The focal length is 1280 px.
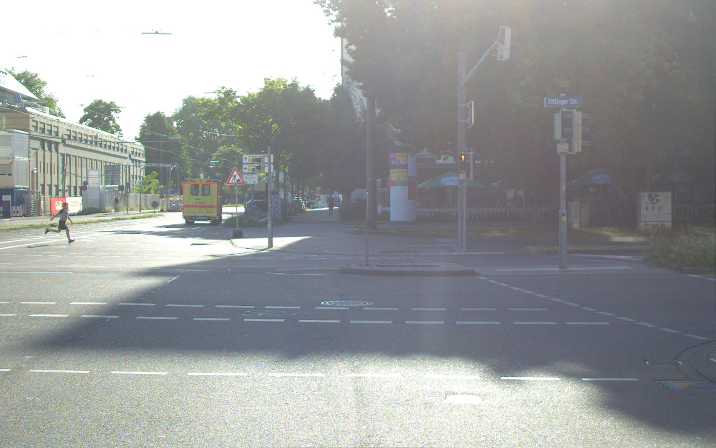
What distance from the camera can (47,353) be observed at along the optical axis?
12.7 metres

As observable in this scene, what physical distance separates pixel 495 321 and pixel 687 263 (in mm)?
9607

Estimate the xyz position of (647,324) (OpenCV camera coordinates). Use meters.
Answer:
(3.76, 1.34, 16.44)

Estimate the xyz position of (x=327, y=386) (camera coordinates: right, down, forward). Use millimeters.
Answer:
(-234, 1410, 10881)

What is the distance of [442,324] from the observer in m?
16.4

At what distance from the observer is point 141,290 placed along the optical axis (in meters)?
20.7

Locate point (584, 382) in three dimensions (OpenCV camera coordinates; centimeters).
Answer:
(206, 145, 1149)

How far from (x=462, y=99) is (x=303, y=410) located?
3851 centimetres

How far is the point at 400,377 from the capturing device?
11.4 m

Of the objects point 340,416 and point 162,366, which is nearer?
point 340,416

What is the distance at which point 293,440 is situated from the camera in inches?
334

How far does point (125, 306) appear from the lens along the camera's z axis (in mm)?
17887

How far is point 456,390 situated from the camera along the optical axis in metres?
10.8

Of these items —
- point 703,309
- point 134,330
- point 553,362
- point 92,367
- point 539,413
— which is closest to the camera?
point 539,413

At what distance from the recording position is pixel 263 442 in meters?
8.29

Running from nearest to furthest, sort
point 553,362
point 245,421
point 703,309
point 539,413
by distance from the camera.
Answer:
point 245,421 → point 539,413 → point 553,362 → point 703,309

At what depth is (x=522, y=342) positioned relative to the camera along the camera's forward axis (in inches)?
572

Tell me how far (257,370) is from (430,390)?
189 cm

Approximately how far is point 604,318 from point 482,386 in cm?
651

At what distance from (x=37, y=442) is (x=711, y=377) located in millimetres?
6356

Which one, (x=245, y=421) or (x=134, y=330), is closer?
(x=245, y=421)

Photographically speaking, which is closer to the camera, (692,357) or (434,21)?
(692,357)

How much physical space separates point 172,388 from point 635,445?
394 cm
